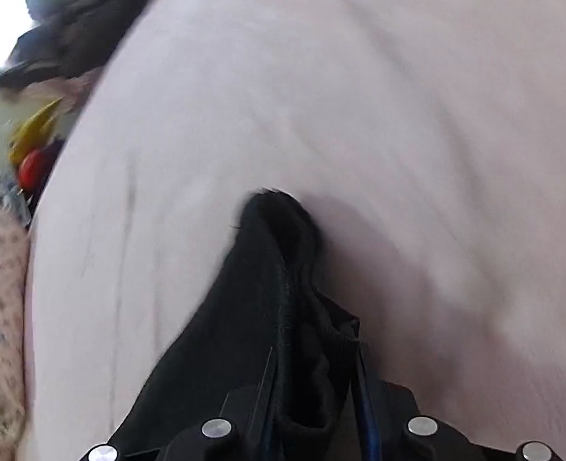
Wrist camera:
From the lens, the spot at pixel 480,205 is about 143 mm away.
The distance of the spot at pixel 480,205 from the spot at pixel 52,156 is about 1858 mm.
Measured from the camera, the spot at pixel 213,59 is 389 mm away.
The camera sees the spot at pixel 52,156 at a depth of 1534 mm.
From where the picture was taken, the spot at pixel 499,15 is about 161 mm away.
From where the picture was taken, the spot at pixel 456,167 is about 156 mm away.
